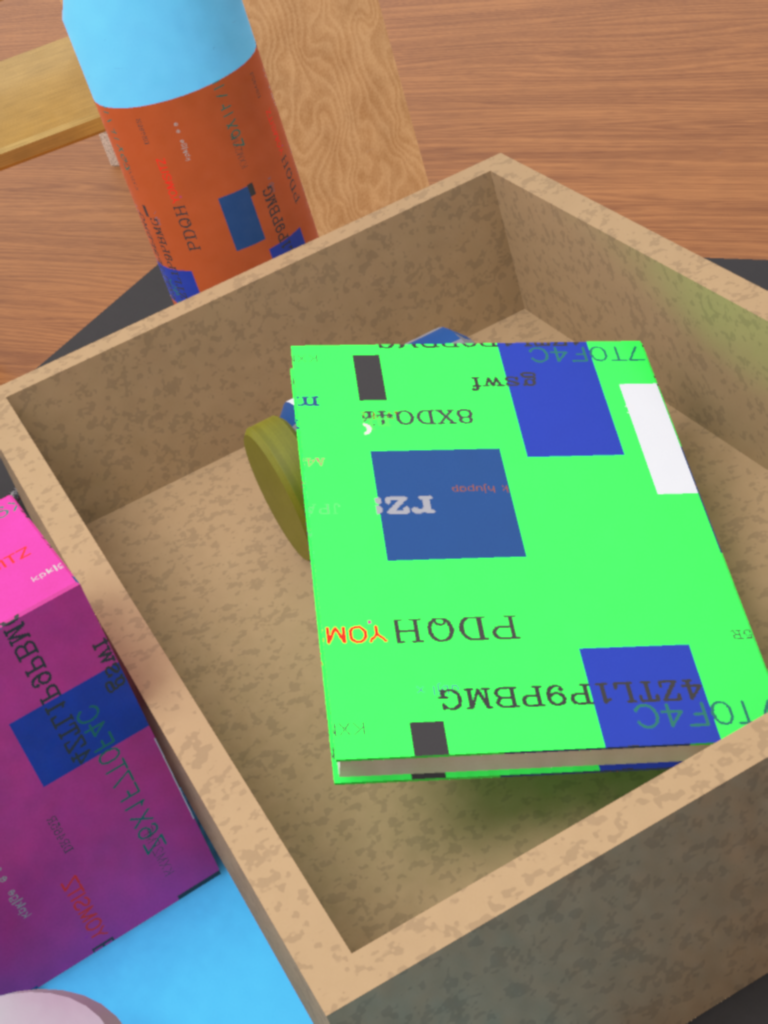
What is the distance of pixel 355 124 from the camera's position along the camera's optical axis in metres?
2.255

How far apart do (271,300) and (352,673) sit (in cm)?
26.5

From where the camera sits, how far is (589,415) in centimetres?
57.2

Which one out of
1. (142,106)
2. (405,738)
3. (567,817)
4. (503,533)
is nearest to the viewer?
(405,738)

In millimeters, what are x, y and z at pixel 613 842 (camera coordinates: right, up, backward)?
(55, -79, -383)

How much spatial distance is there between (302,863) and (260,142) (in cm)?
33.9

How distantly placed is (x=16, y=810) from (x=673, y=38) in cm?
286.6

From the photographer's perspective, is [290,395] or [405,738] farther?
[290,395]

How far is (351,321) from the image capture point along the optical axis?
71.6 centimetres

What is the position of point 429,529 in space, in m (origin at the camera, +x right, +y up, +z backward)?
(0.015, -0.006, -0.522)

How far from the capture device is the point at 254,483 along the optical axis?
2.275 ft

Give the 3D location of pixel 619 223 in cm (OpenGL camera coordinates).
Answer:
(9.4, 11.5, -63.8)

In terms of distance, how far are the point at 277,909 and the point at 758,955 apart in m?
0.132

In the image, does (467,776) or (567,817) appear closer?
(467,776)

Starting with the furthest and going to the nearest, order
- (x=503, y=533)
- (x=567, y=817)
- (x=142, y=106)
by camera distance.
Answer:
(x=142, y=106) → (x=503, y=533) → (x=567, y=817)

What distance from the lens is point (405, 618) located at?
0.491 metres

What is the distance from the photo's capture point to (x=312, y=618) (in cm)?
60.5

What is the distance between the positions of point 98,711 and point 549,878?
0.501ft

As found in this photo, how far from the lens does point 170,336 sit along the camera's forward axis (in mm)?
681

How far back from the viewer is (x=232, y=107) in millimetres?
687

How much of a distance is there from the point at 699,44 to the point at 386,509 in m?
2.700

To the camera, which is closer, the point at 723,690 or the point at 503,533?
the point at 723,690

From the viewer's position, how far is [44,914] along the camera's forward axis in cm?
48.6
